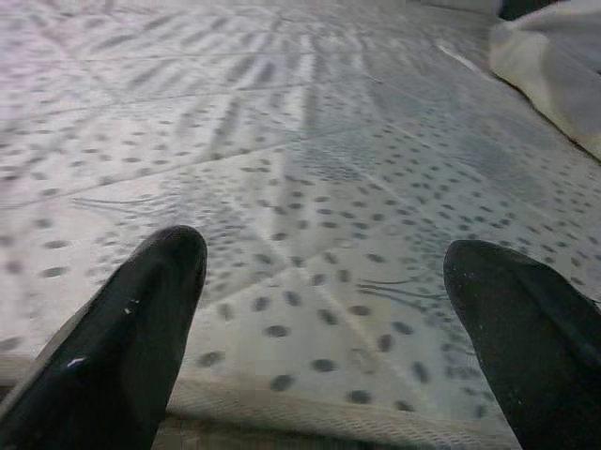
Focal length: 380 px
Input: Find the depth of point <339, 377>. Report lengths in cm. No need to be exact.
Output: 15 cm
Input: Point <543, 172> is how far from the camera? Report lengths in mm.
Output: 352 mm
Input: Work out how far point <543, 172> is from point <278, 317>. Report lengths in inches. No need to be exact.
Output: 12 in
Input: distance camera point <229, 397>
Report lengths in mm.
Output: 134 mm
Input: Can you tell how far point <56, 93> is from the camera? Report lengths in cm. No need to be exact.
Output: 29 cm
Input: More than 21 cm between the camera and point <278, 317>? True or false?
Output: false
